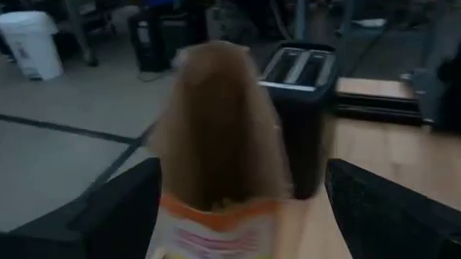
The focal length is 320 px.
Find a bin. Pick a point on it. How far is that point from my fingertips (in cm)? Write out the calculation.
Where the fingertips would meet: at (250, 175), depth ≈ 11.0 cm
Bin: at (26, 28), depth ≈ 280.0 cm
Ahead = object depth - fingertip depth = 280.0 - 11.0 = 269.0 cm
Right of the fingertips ≈ -176.2 cm
Down from the fingertips ≈ -84.2 cm
Total distance = sqrt(ahead^2 + right^2 + down^2) = sqrt(269.0^2 + (-176.2)^2 + (-84.2)^2) = 332.4 cm
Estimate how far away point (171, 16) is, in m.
2.79
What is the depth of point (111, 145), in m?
2.06
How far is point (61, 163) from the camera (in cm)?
194.2
